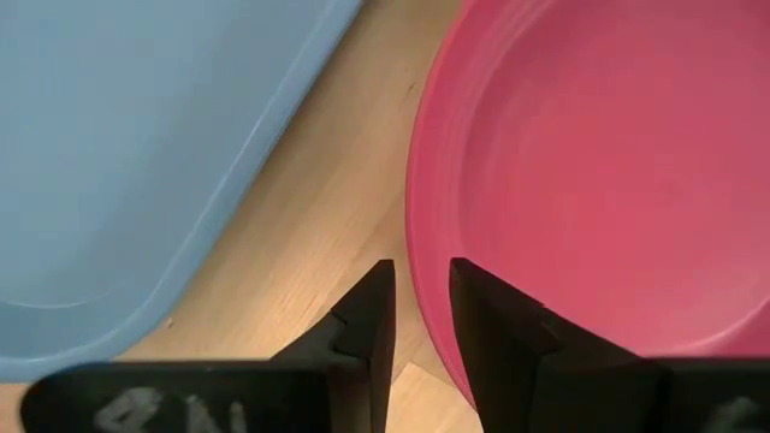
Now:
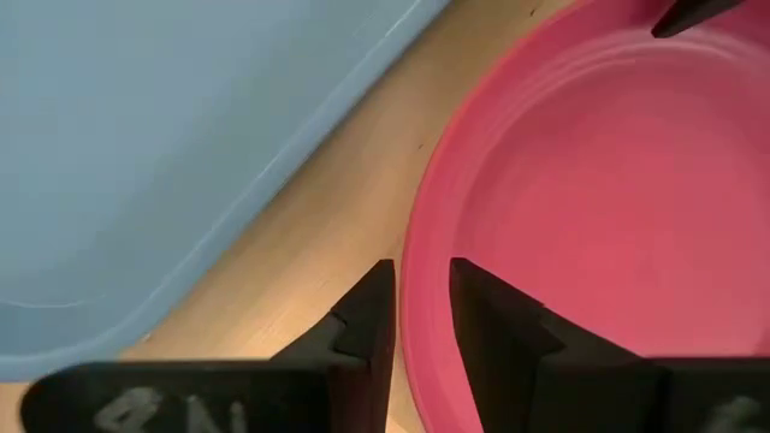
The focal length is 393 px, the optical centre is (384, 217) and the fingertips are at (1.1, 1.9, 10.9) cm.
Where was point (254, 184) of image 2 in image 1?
[240, 156]
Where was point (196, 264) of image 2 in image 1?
[197, 245]
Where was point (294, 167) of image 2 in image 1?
[277, 131]
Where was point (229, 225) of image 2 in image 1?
[221, 202]
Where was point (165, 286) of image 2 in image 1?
[171, 271]
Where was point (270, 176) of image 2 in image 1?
[253, 145]
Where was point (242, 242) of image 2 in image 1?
[240, 217]
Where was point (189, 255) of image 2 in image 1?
[188, 237]
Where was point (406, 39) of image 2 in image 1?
out of view
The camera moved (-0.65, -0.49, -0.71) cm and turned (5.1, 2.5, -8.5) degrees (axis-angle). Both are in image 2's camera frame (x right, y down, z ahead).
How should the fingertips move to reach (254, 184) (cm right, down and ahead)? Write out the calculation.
Same point in image 1: (240, 156)
Lens distortion: small
Without the rotation = (240, 156) rotated by (-5.1, -2.5, 8.5) degrees = (230, 169)
Shift in x = 230 - 254 = -24 px
Pixels from centre = 230 - 384 = -154 px
Depth = (focal length × move right - pixels from centre × move ahead) / shift = (393 × (-0.65) - (-154) × (-0.71)) / (-24) = (-255.45 - 109.34) / (-24) = -364.79 / (-24) = 15.2 cm
Right of the camera = (x - centre x) × depth / focal length = (254 - 384) × 15.2 / 393 = -5.0 cm
Down from the camera = (y - centre y) × depth / focal length = (184 - 217) × 15.2 / 393 = -1.3 cm
Offset = (right, down, depth) - fingertips = (-5.0, -1.3, 15.2) - (1.1, 1.9, 10.9) = (-6.1, -3.2, 4.3) cm
Would the fingertips close on that exact spot? no
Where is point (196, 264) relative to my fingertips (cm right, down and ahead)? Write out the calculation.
Same point in image 1: (197, 245)
Lens distortion: small
Without the rotation = (197, 245) rotated by (-5.1, -2.5, 8.5) degrees = (169, 251)
Shift in x = 169 - 196 = -27 px
Pixels from centre = 169 - 384 = -215 px
Depth = (focal length × move right - pixels from centre × move ahead) / shift = (393 × (-0.65) - (-215) × (-0.71)) / (-27) = (-255.45 - 152.65) / (-27) = -408.1 / (-27) = 15.1 cm
Right of the camera = (x - centre x) × depth / focal length = (196 - 384) × 15.1 / 393 = -7.2 cm
Down from the camera = (y - centre y) × depth / focal length = (264 - 217) × 15.1 / 393 = 1.8 cm
Offset = (right, down, depth) - fingertips = (-7.2, 1.8, 15.1) - (1.1, 1.9, 10.9) = (-8.3, -0.1, 4.2) cm
Would the fingertips close on that exact spot? no
